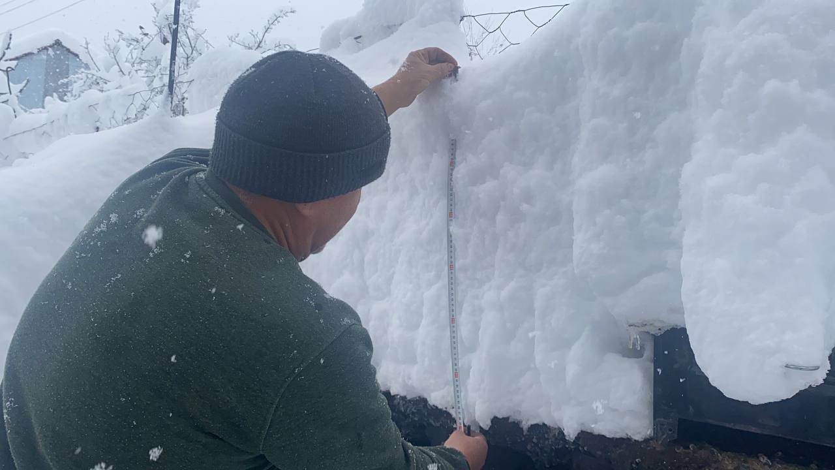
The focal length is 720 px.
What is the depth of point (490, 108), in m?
1.430
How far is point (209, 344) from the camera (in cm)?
84.6
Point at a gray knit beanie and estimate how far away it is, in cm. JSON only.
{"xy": [301, 130], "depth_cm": 92.9}
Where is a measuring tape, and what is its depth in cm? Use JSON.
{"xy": [452, 284], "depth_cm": 145.2}
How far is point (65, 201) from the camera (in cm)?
184.3
